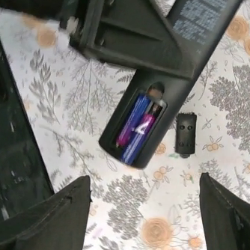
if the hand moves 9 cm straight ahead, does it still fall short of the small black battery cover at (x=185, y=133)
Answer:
Yes
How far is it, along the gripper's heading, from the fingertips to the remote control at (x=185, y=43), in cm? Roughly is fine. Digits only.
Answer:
12
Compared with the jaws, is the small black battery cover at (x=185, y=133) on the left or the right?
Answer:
right
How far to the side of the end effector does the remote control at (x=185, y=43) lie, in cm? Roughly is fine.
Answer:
right: 3
